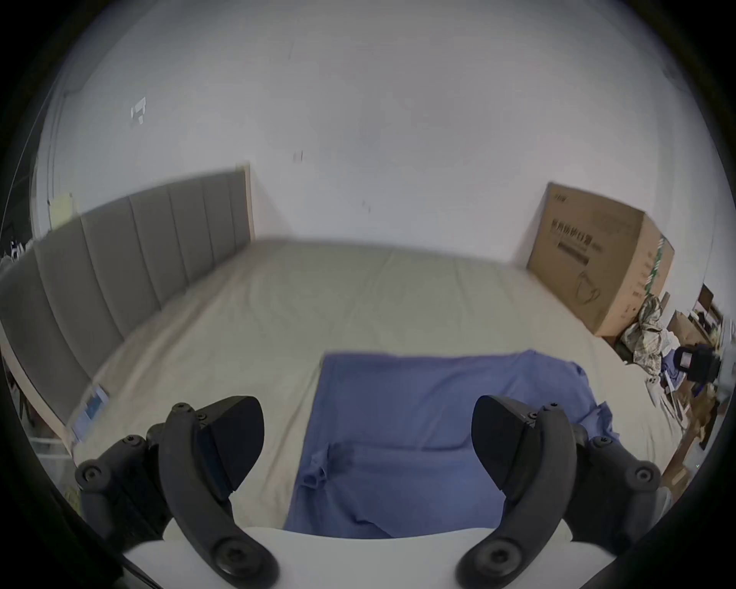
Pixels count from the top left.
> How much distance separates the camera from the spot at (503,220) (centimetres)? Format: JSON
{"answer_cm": 90.8}
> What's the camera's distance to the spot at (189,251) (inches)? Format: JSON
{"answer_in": 22.5}
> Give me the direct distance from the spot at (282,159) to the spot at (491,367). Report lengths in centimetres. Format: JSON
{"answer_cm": 111.3}
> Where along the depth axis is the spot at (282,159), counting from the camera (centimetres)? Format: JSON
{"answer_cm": 83.4}
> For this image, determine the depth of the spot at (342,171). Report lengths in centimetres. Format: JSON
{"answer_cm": 86.2}
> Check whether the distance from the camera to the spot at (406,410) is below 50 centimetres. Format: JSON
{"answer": true}
